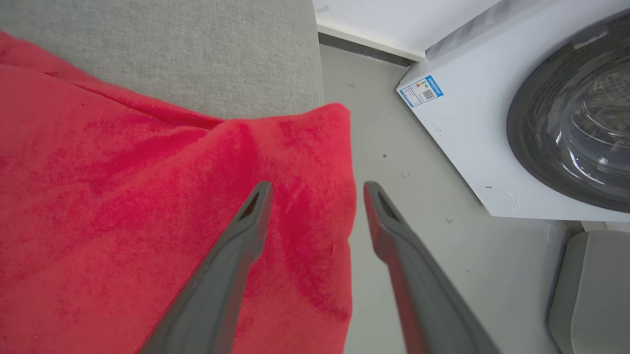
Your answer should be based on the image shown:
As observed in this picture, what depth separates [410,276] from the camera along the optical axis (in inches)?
2.68

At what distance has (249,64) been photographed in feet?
0.637

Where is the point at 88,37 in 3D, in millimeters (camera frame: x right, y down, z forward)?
(-136, -84, 140)

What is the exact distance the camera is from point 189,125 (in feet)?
0.513

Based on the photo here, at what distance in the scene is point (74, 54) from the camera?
0.442 feet

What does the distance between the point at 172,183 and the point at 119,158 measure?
0.098 feet

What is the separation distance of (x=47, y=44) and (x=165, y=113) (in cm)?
7.4

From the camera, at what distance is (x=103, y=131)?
12.7 cm

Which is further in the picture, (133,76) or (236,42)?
(236,42)

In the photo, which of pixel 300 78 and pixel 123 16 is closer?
pixel 123 16

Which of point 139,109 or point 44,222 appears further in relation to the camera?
point 139,109

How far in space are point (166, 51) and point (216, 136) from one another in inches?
2.82

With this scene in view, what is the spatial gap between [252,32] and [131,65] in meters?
0.096

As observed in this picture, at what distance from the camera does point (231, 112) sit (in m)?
0.180

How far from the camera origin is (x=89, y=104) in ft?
0.407

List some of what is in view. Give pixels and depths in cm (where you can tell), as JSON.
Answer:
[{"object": "garment", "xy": [147, 206], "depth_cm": 13.9}, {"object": "white washing machine", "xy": [491, 98]}, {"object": "pale floor", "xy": [408, 196]}]

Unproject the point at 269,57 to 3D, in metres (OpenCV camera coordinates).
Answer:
(-0.037, -0.100, 0.205)

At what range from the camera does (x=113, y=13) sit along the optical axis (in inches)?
5.83
